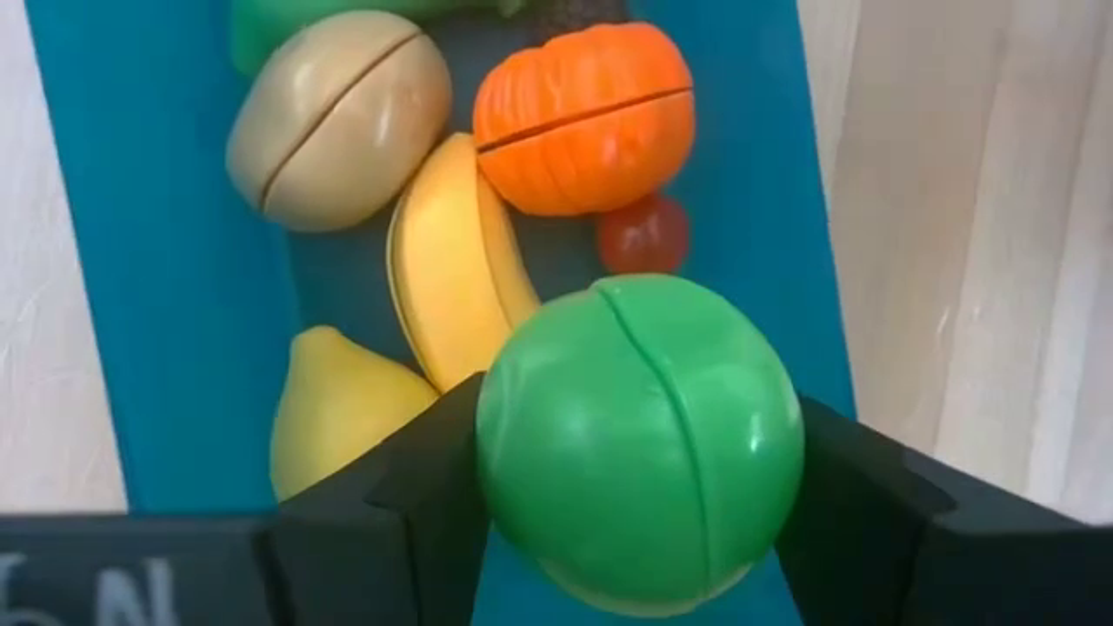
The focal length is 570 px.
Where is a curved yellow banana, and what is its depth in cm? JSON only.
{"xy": [449, 261], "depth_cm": 13.4}
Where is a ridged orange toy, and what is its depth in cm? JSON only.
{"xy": [586, 115], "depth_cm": 12.2}
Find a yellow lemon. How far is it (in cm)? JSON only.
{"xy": [339, 409], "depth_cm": 12.7}
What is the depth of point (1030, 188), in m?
0.191
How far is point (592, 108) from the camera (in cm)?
12.2
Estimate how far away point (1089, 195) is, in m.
0.193
